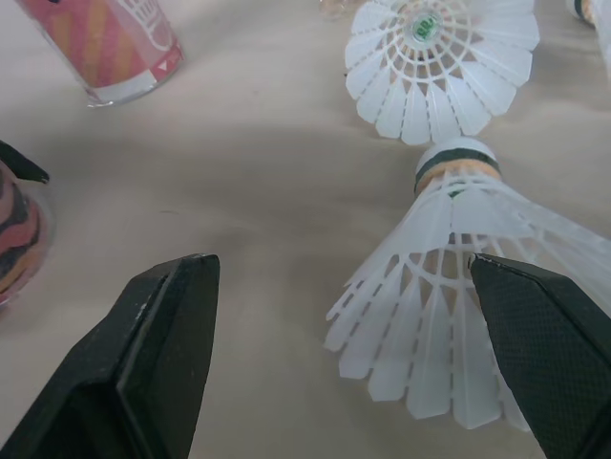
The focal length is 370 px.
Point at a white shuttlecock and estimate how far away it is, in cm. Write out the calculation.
Pixel: (435, 66)
Edge pixels: (348, 72), (530, 72)
Size in the image = 530 − 348 = 182 px
Physical size ≈ 7.0 cm
Distance = focal length × physical size / size in the image = 370 × 7.0 / 182 = 14.2 cm
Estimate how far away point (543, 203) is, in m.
0.119
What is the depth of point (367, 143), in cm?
16.0
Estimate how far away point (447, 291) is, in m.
0.104
